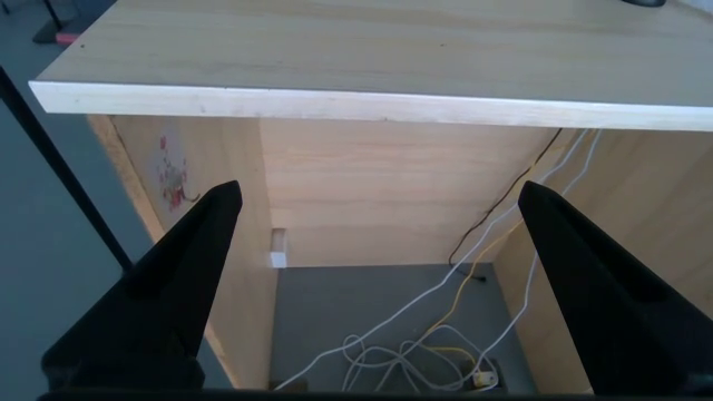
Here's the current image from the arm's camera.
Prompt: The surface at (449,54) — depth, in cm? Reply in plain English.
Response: The estimated depth of the surface at (449,54) from the camera is 24.3 cm.

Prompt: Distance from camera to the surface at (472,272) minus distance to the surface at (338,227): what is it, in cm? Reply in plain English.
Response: From the camera, the surface at (472,272) is more distant than the surface at (338,227) by 16.9 cm.

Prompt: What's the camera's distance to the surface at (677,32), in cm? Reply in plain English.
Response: Looking through the camera, the surface at (677,32) is about 30.1 cm away.

